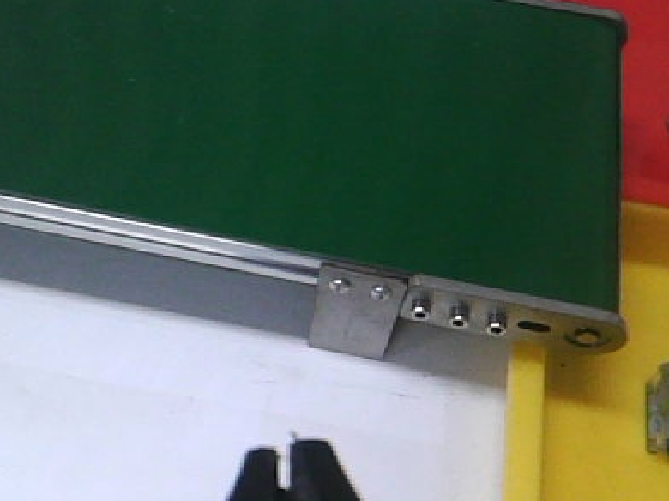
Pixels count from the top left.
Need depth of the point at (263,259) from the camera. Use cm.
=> About 31.8 centimeters
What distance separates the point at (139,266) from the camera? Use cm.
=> About 38.4 centimeters
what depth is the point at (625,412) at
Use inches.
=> About 14.5 inches
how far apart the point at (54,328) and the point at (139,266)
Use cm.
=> About 4.7 centimeters
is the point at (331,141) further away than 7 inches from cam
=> Yes
